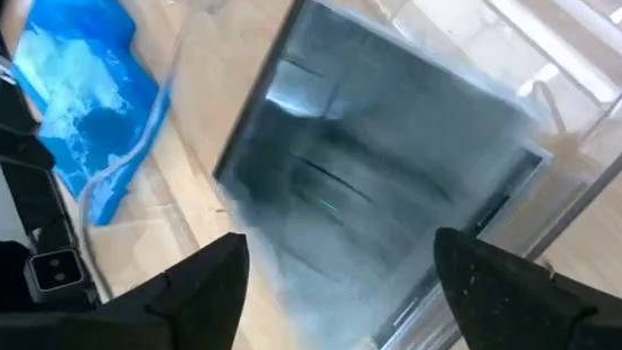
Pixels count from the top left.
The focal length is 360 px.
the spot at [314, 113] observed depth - 8 inches
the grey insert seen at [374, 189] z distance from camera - 7 inches
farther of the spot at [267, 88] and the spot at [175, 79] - The spot at [175, 79]
